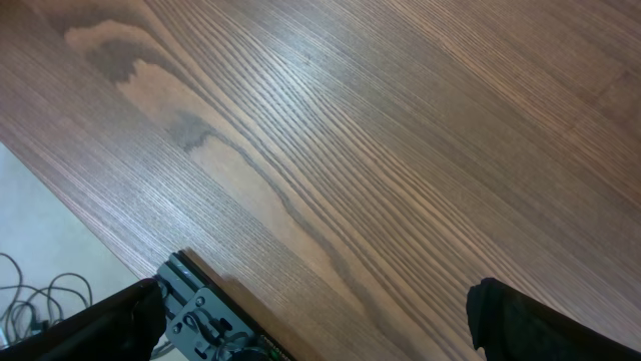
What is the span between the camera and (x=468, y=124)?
13.45 inches

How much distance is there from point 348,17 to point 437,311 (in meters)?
0.330

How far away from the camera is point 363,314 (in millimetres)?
342

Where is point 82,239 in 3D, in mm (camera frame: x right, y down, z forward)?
(-277, 67, 372)

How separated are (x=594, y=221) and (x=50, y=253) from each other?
59.5cm

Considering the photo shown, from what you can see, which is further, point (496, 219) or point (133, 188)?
point (133, 188)

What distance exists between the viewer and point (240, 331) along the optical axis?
329 millimetres

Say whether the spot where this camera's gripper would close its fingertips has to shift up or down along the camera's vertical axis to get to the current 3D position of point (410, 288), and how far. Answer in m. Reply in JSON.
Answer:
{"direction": "down", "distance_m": 0.078}

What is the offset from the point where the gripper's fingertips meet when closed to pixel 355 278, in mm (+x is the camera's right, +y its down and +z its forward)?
(36, 69, 249)

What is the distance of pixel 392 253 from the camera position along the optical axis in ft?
1.122

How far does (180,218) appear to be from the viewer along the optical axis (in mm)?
364

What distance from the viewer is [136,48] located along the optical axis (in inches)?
15.01

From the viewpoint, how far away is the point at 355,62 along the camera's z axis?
0.356 meters

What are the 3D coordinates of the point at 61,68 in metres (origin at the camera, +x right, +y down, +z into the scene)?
(-0.316, -0.136, 0.389)

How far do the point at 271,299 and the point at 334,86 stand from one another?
0.240 meters

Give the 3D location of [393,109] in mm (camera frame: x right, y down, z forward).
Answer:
(76, -77, 349)

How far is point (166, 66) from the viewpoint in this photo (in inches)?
14.81

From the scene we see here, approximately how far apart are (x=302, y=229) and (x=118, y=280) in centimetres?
21.9

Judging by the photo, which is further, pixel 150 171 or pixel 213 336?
pixel 150 171

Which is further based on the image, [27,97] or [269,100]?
[27,97]

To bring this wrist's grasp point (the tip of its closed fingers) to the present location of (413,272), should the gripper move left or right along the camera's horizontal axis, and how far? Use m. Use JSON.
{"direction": "right", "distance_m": 0.096}

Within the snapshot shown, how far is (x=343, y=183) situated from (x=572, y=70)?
26.7cm

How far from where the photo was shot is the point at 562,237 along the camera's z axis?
1.074ft

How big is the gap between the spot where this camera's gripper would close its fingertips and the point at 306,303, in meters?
0.270

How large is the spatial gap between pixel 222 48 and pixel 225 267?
24.7cm
